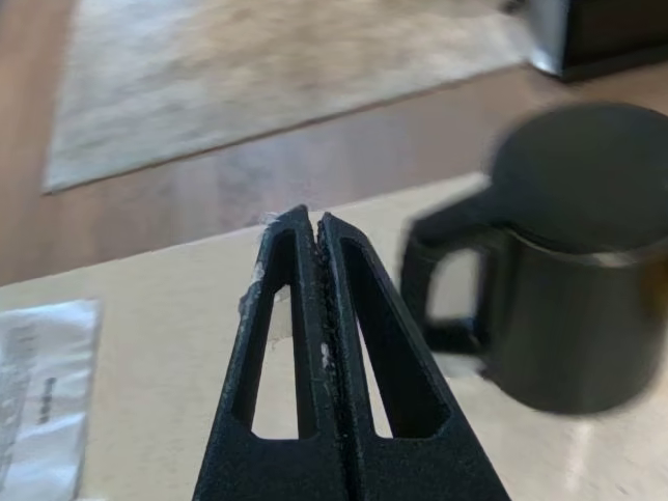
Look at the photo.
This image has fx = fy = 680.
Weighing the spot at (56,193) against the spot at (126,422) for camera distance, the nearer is the spot at (126,422).
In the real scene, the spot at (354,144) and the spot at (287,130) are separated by twenty-three centimetres, point to point.
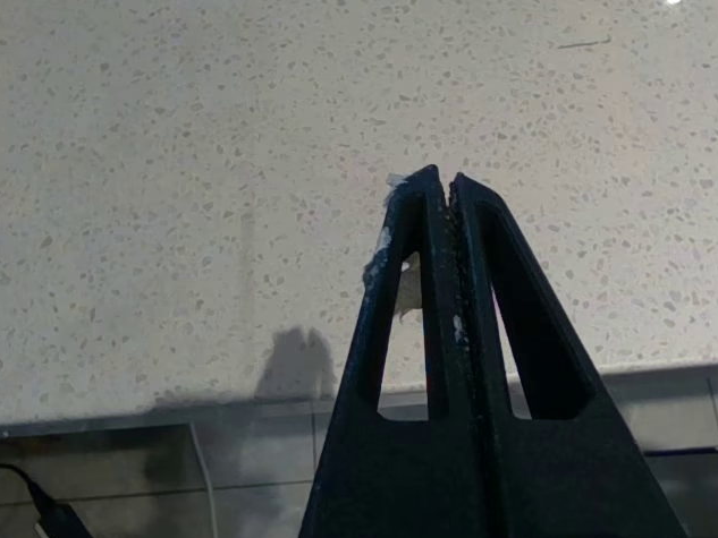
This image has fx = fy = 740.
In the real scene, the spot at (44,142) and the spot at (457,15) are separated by twenty-one centimetres, point to point.
